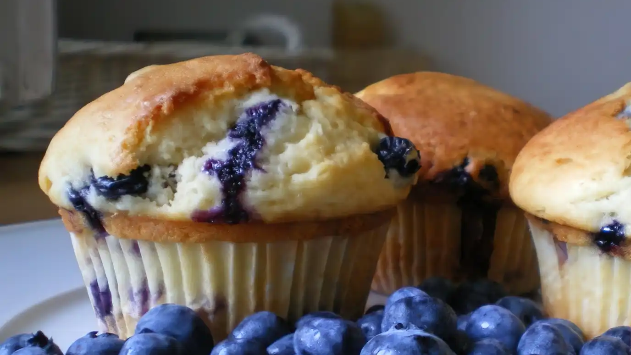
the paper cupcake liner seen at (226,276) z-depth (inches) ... 9.5
